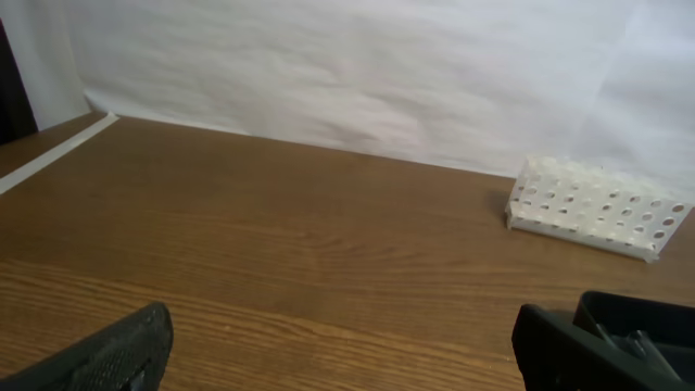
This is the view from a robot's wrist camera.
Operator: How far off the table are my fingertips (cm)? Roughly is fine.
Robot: About 17 centimetres
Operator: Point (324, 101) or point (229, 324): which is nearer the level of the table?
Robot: Point (229, 324)
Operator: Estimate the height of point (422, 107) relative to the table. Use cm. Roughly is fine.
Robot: About 10 centimetres
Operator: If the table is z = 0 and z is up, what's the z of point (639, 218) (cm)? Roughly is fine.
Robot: About 5 centimetres
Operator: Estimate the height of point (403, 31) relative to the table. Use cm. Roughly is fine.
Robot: About 21 centimetres
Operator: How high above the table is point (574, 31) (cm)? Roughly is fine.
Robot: About 24 centimetres
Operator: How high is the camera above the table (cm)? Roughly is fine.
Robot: About 25 centimetres
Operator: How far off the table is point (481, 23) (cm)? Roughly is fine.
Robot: About 23 centimetres
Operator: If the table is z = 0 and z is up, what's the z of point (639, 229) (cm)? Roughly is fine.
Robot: About 4 centimetres
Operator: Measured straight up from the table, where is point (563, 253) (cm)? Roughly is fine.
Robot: About 0 centimetres
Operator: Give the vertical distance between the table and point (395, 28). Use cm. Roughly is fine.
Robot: About 21 centimetres
